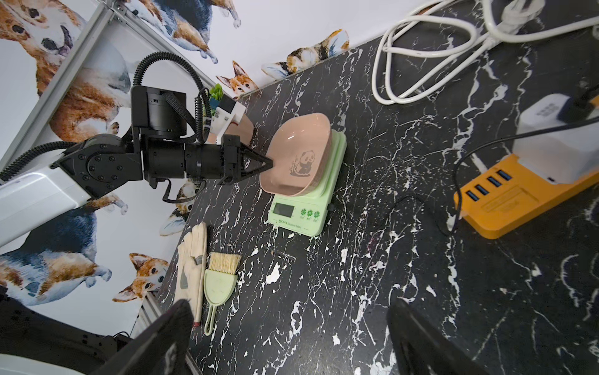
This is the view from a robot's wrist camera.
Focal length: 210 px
[INFO] the orange power strip sideways distance from gripper: right by 20.8 cm
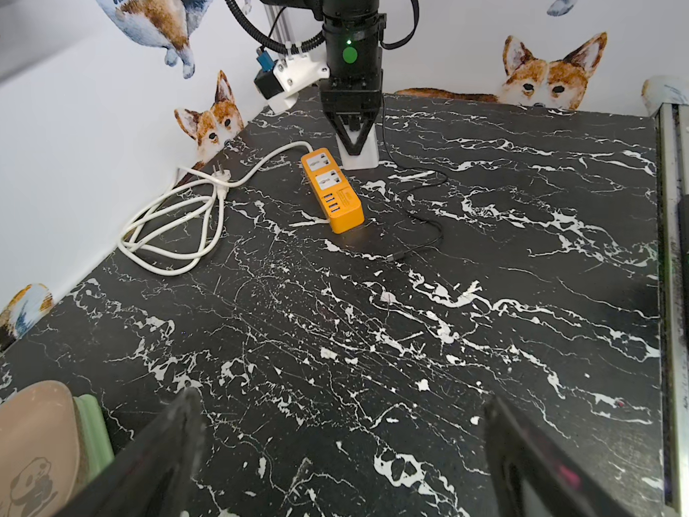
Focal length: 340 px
[INFO] the orange power strip sideways distance from gripper: left by 0.2 cm
